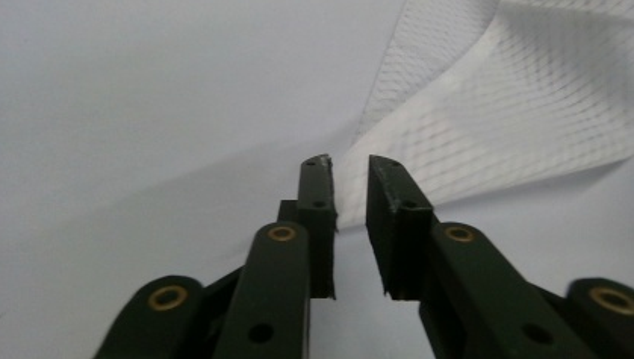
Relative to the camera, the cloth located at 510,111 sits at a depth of 18.4 centimetres.
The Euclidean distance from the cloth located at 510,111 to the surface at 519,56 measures 4.6 centimetres.
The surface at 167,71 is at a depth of 13.9 centimetres.
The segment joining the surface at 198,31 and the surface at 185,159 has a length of 6.6 centimetres.
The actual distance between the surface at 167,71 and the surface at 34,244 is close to 8.0 centimetres.
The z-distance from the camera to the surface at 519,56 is 20.3 centimetres.
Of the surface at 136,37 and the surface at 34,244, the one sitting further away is the surface at 136,37.
